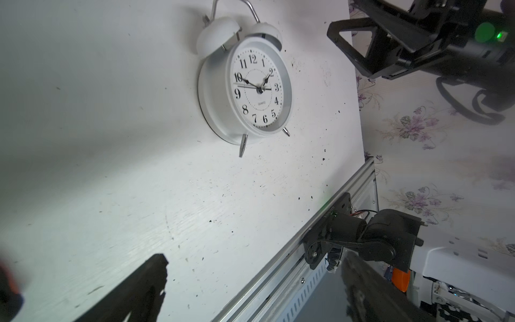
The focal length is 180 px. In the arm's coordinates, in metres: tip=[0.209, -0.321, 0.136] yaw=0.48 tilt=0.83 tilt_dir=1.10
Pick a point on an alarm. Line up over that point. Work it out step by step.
Alarm: at (244, 77)
Where the gripper would land: (173, 206)
Gap right in the picture ≈ 0.064 m
Gap up in the picture ≈ 0.131 m
Picture right, in the arm's axes = (cos(yaw), sin(yaw)) = (cos(0.48), sin(0.48)) = (0.887, 0.462)
Picture up, in the arm's axes = (-sin(yaw), cos(yaw)) = (-0.462, 0.887)
Move = gap right * picture right + gap up * picture up = 0.064 * (0.887, 0.462) + 0.131 * (-0.462, 0.887) = (-0.004, 0.146) m
New position = tip + move = (0.209, -0.321) + (-0.004, 0.146) = (0.205, -0.175) m
Distance to move = sqrt((-0.004)^2 + 0.146^2) = 0.146 m
Lined up to begin with (within 0.02 m)? 0.146 >= 0.02, so no
